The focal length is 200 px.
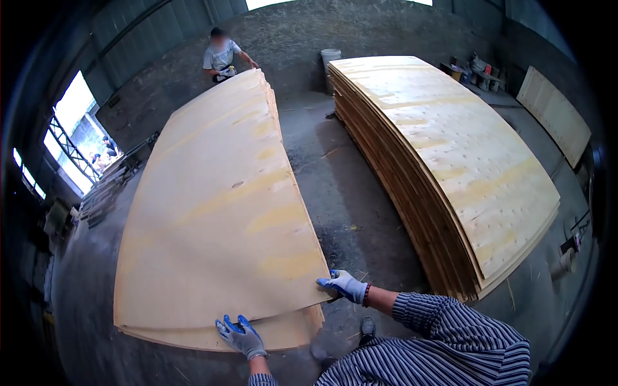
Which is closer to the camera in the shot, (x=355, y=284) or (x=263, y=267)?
(x=355, y=284)

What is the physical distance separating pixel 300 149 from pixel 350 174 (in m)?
0.655

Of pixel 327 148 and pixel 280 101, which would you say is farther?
pixel 280 101

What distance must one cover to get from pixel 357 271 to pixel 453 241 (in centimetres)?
78.0

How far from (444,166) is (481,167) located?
28.5cm

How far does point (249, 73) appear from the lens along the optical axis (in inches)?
71.78

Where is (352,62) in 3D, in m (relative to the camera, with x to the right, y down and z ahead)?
(0.495, -1.346, 1.673)

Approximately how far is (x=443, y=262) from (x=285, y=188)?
922 mm

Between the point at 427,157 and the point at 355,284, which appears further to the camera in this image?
the point at 427,157

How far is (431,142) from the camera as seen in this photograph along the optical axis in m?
0.943

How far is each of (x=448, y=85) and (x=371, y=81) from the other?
0.771 meters

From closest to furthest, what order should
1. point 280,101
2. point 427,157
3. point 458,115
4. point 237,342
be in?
point 237,342 < point 427,157 < point 458,115 < point 280,101

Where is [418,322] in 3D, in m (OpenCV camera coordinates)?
(0.246, 0.281, 0.305)

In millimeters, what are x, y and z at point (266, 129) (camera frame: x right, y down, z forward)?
(-200, -327, 974)

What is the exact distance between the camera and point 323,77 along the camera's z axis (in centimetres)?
271.8

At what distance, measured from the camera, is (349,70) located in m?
1.595

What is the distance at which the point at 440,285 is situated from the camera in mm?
881

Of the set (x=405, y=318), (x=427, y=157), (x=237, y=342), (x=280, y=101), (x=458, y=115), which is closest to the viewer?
(x=405, y=318)

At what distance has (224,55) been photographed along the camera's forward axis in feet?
5.692

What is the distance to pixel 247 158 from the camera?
88.9 cm

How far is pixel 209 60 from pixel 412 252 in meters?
2.701

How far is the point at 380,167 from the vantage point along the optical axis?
1.569 m

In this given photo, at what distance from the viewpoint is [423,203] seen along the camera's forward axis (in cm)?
97.9
